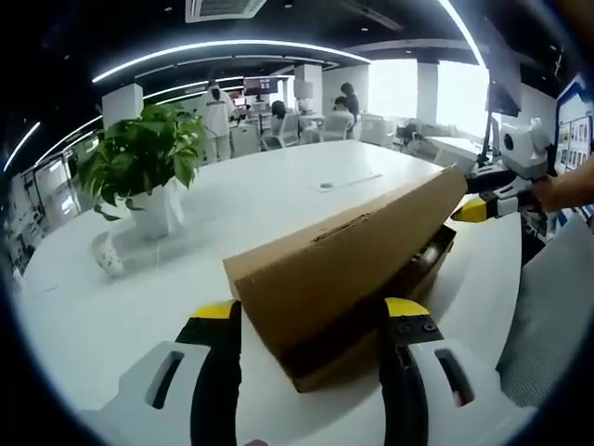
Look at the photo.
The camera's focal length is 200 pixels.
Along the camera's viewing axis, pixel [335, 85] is 568 cm out.
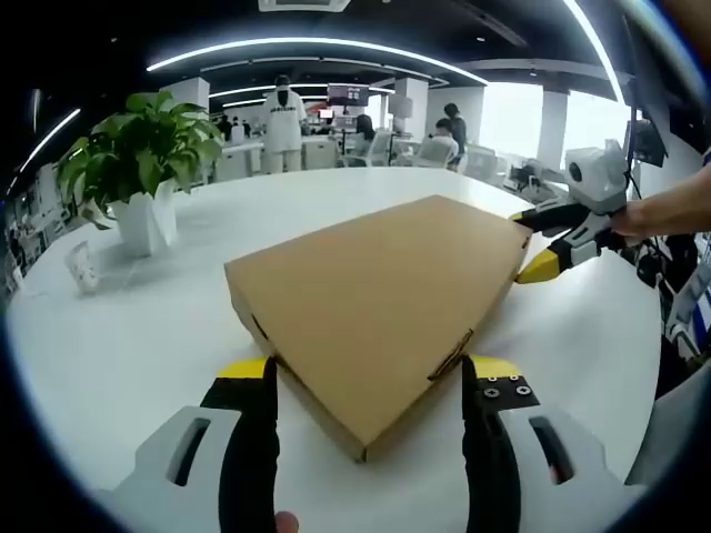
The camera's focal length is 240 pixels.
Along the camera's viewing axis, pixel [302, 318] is 12 cm out.
